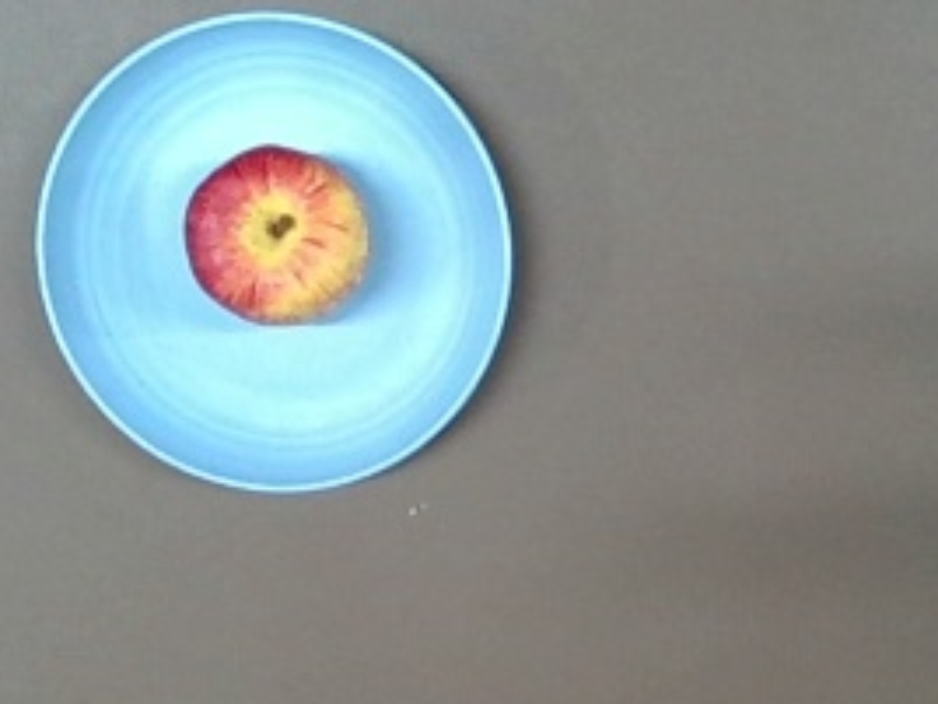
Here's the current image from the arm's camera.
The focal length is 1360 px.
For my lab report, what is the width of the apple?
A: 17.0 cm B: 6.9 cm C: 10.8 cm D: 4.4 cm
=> B
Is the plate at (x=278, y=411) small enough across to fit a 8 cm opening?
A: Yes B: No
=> B
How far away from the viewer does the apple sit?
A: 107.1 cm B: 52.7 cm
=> B
